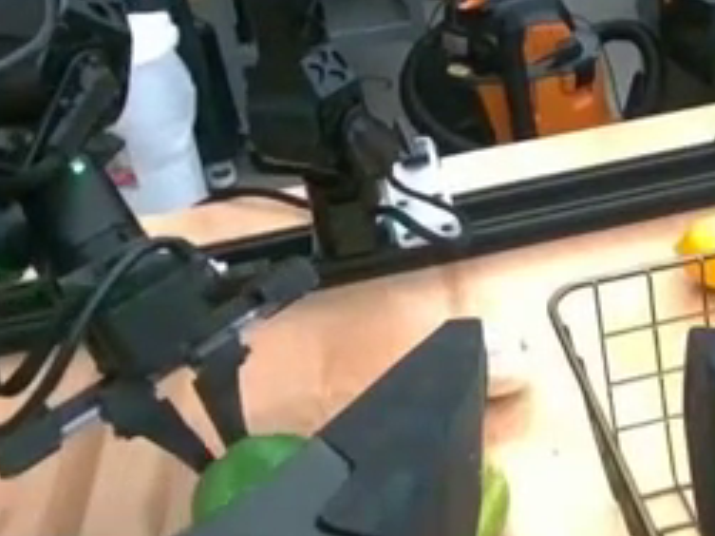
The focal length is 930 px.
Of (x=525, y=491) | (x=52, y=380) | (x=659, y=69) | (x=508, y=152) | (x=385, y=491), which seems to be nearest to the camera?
(x=385, y=491)

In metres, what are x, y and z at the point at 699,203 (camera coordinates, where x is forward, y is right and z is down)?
(0.706, 0.274, -0.051)

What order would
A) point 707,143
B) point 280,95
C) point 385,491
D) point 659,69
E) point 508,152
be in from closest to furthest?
point 385,491
point 280,95
point 707,143
point 508,152
point 659,69

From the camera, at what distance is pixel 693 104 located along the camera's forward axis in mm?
2299

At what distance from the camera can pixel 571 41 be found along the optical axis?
2.23 metres

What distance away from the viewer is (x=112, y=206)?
49.5cm

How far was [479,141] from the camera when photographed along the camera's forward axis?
2249mm

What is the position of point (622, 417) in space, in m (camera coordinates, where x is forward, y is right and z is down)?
(0.538, 0.158, 0.089)

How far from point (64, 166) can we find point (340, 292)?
0.29 m

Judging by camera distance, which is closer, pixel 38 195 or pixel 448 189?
pixel 38 195

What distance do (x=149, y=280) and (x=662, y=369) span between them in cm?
31.0

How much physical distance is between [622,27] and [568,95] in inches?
18.03

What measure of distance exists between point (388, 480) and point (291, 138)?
0.60 m

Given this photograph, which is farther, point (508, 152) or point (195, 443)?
point (508, 152)

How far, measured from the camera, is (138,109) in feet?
7.75

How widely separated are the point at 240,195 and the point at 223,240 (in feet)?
0.37

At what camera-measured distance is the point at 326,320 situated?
690 millimetres

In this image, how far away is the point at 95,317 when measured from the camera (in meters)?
0.46

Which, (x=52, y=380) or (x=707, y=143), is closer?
(x=52, y=380)

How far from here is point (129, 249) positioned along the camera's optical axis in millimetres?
480

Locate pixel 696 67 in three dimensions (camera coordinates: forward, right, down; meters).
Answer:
(2.264, 0.879, -0.520)

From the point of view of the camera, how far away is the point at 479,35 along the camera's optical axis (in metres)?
2.17

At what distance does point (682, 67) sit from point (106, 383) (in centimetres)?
217.1
